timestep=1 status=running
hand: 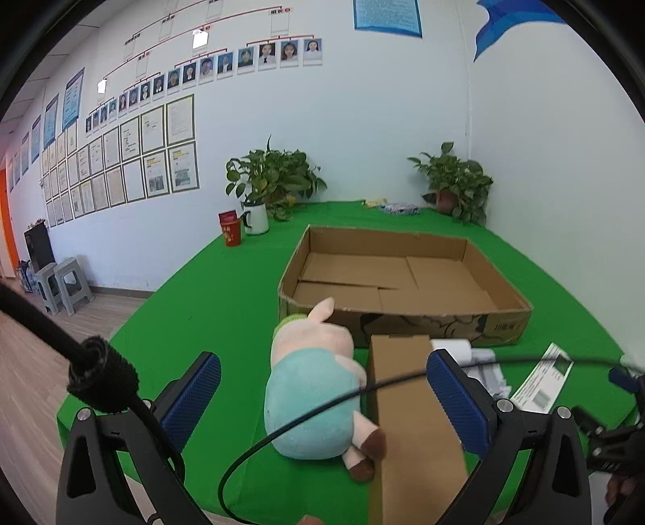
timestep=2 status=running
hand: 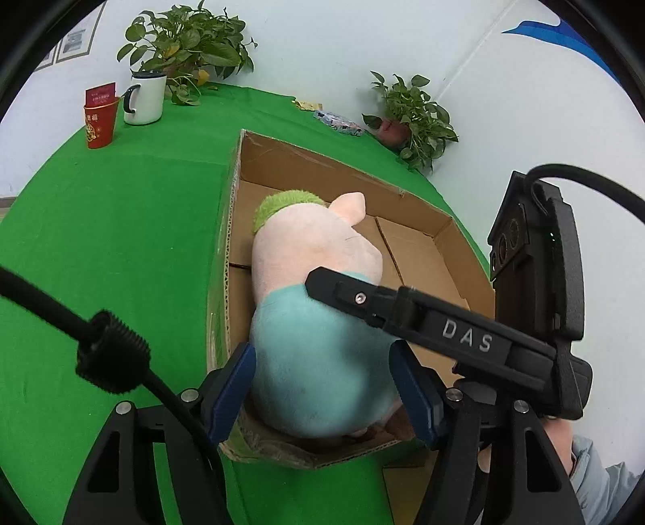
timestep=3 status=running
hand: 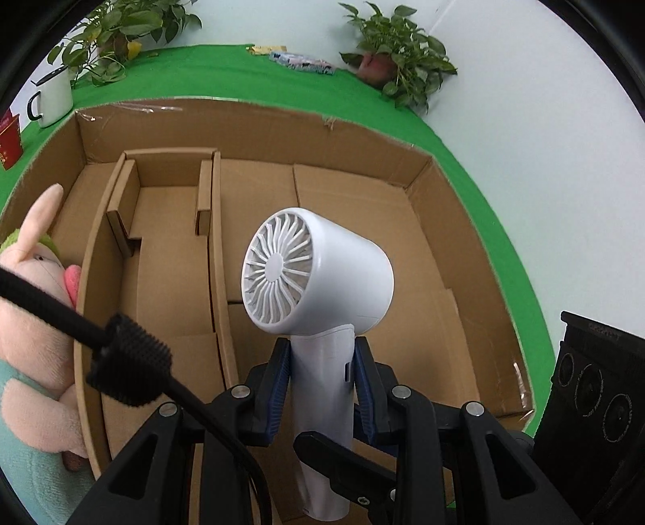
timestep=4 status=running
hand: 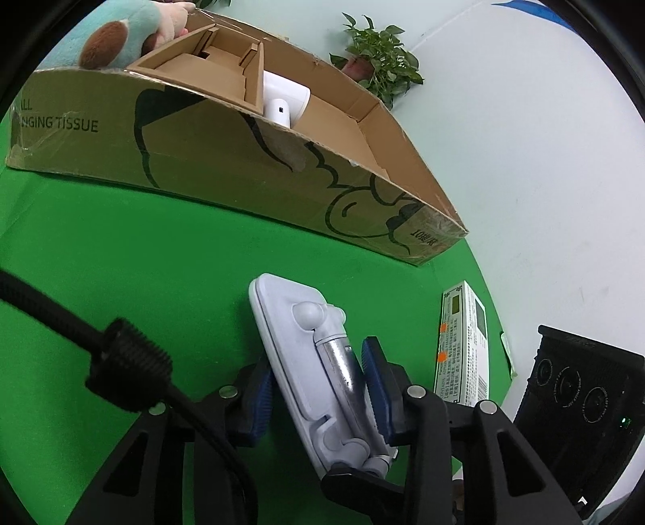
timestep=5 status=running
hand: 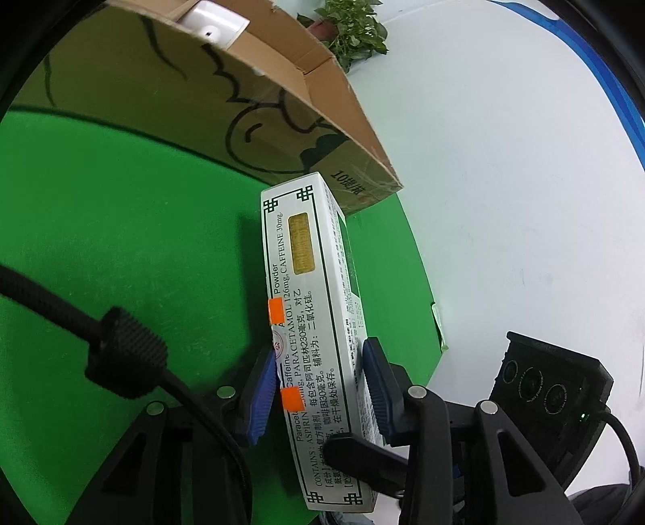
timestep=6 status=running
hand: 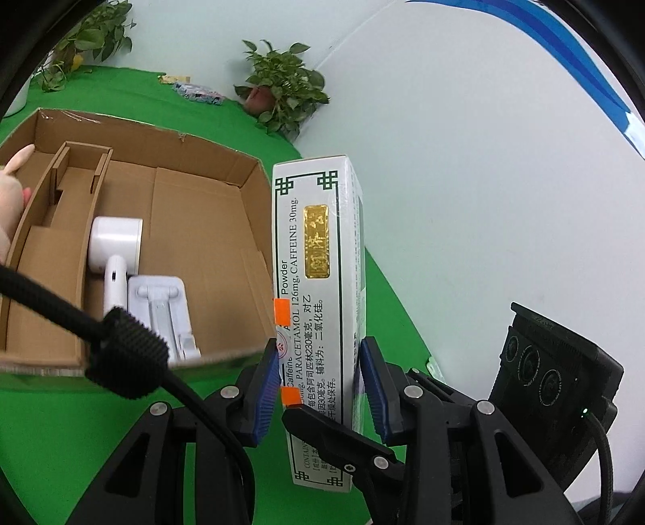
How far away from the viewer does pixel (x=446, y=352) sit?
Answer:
63.5 centimetres
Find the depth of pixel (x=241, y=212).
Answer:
42.1 centimetres
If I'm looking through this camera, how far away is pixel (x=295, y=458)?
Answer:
12.2 centimetres
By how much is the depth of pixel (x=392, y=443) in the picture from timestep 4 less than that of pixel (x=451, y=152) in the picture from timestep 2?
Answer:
90.4 centimetres
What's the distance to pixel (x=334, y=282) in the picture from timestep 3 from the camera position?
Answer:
9.2 centimetres
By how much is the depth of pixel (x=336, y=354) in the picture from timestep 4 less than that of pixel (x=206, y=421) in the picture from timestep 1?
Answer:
13.9 centimetres
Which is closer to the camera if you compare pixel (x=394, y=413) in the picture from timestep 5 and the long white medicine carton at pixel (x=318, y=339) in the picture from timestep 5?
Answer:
pixel (x=394, y=413) in the picture from timestep 5
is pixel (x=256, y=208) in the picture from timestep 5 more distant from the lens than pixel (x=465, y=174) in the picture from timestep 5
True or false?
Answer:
false
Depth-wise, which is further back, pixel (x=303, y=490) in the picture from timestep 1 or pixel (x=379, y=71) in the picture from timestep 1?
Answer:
pixel (x=379, y=71) in the picture from timestep 1
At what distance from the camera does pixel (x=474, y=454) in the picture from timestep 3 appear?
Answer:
4.6 centimetres
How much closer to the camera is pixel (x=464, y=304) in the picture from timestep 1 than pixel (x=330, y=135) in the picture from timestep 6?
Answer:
43.2 centimetres
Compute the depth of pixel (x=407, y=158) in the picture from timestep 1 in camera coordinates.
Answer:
115.3 centimetres
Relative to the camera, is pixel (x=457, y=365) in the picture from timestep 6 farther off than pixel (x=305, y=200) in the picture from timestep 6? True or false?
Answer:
true
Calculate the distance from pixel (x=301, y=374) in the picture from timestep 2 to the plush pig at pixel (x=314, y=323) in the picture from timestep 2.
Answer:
2.4 centimetres
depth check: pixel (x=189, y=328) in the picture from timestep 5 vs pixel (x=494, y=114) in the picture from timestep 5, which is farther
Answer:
pixel (x=494, y=114) in the picture from timestep 5
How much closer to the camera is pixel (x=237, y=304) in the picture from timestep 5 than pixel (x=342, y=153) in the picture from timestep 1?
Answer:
113.9 centimetres
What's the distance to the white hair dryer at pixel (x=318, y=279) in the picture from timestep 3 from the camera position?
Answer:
8.8 centimetres
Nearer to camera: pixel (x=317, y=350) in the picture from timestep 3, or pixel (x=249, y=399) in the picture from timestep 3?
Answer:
pixel (x=249, y=399) in the picture from timestep 3
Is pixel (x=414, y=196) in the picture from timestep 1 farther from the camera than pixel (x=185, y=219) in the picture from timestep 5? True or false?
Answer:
true
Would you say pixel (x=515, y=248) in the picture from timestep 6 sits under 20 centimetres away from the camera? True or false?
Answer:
false
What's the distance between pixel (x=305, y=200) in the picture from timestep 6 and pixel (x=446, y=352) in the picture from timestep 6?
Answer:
68.9 centimetres
